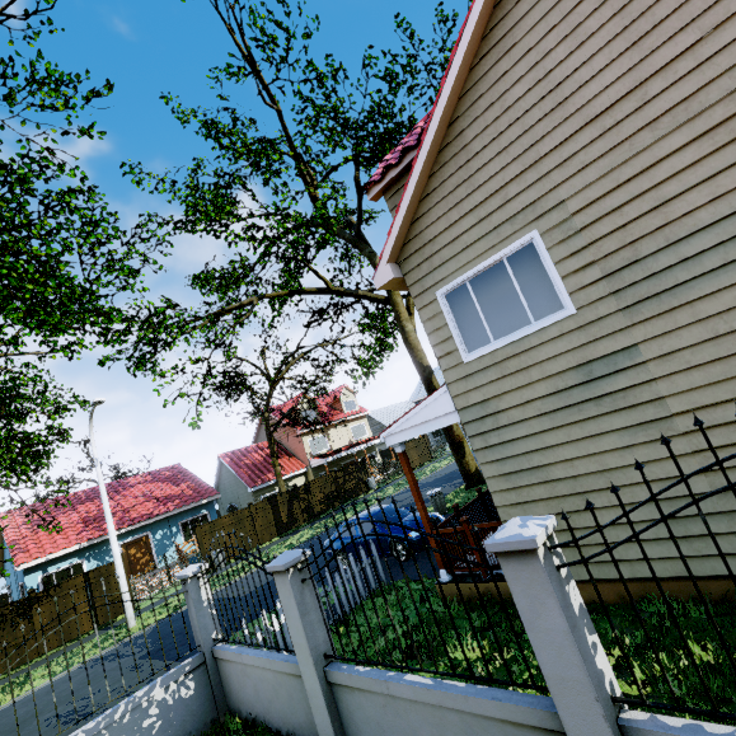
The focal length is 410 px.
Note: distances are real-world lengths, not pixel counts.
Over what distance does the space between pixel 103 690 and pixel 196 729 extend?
650cm

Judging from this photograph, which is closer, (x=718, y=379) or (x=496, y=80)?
(x=718, y=379)

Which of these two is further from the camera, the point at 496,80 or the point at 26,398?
the point at 26,398

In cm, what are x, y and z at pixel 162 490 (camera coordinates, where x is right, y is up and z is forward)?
(-1399, -825, 2832)

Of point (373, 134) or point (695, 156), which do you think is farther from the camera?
point (373, 134)

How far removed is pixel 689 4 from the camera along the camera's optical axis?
14.9 ft

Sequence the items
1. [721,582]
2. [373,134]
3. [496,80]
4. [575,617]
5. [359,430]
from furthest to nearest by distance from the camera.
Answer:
[359,430] → [373,134] → [496,80] → [721,582] → [575,617]

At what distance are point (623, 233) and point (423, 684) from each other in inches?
227

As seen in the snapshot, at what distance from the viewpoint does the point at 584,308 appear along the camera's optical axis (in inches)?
225

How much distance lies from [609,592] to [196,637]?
6.85 m

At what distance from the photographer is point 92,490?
92.4 feet

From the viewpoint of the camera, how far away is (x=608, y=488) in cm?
579

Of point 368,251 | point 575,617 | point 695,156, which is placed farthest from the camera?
point 368,251

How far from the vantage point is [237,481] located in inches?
1263

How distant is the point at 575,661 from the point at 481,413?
4370 mm

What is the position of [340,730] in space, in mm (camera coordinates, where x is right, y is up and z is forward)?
(-321, -4256, 4939)

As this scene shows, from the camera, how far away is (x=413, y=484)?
27.5 feet

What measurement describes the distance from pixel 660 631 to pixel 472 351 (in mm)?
4426

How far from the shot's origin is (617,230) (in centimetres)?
533

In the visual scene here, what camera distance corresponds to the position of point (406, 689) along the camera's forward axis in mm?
4143

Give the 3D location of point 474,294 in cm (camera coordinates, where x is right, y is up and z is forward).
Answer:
(184, 128, 689)

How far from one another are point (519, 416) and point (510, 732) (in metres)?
4.05

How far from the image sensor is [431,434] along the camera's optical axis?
153ft
